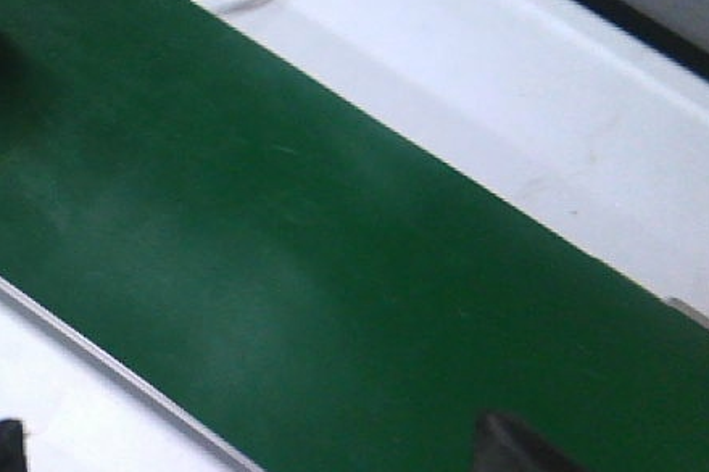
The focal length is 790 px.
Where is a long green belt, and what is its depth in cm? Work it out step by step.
Position in the image: (295, 271)
Opposite edges: (158, 387), (340, 100)
Apparent size = sqrt((340 - 158)**2 + (387 - 100)**2) = 340 px
True size ~ 14.1 cm
Depth = focal length * true size / apparent size = 790 * 14.1 / 340 = 32.8 cm
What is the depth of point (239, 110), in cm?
33.1
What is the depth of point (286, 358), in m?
0.30
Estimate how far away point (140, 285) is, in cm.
30.3
